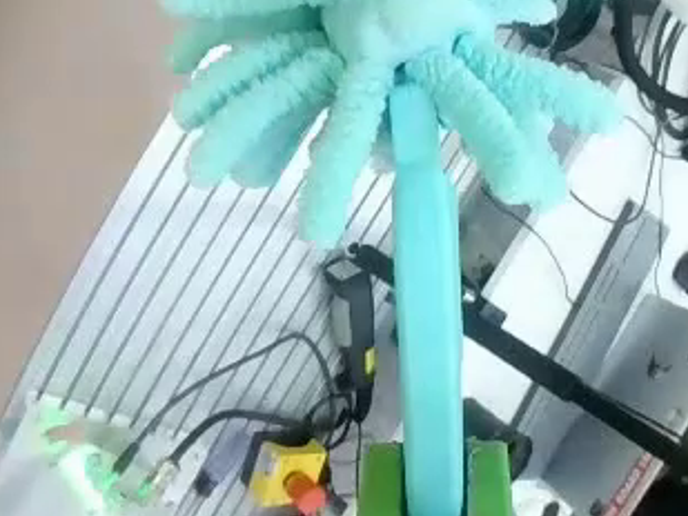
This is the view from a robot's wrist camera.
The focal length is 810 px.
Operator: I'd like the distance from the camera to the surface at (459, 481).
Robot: 11.9 centimeters
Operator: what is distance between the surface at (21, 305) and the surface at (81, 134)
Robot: 13.1 centimeters
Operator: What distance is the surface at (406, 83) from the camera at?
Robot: 11.8 centimeters
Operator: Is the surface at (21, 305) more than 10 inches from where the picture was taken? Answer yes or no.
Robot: Yes
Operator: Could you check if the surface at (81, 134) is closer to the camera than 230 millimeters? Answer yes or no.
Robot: No
